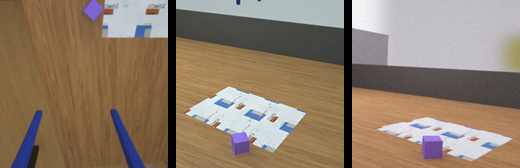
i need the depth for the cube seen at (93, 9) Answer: 35.1 centimeters
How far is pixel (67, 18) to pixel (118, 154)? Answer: 58.8 centimeters
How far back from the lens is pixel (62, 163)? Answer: 202.0 centimeters
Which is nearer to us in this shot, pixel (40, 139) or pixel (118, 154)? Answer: pixel (118, 154)
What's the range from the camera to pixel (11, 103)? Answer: 148.8 centimeters
